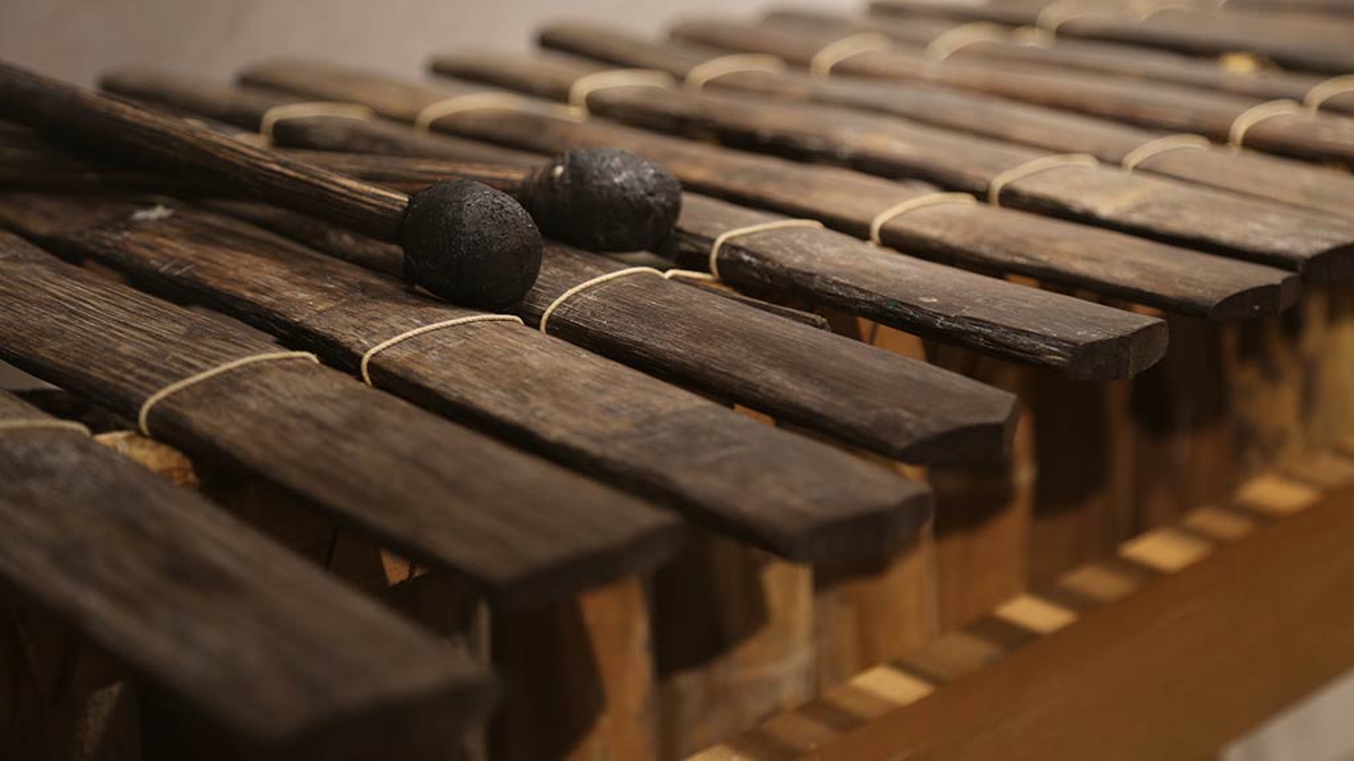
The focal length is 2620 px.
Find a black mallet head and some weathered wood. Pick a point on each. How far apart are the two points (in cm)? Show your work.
Black mallet head: pixel (604, 200), depth ≈ 71.2 cm
Weathered wood: pixel (861, 280), depth ≈ 69.6 cm
Difference in the image plane ≈ 7.2 cm
Depth difference = 71.2 − 69.6 = 1.6 cm
Distance = √(difference in the image plane² + depth difference²) = √(7.2² + 1.6²) = 7.4 cm
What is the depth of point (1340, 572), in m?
0.908
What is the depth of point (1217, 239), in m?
0.734
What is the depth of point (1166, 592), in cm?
83.9
